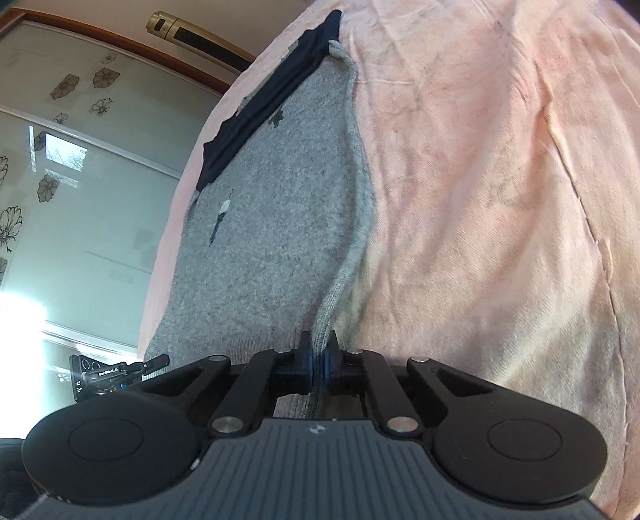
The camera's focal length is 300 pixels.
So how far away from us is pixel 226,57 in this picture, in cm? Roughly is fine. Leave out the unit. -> 111
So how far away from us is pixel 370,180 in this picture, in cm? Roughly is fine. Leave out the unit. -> 17
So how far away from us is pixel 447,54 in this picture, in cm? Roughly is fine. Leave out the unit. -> 14
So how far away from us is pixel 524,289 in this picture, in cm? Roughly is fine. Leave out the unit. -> 9
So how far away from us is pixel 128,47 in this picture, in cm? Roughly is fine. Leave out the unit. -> 108
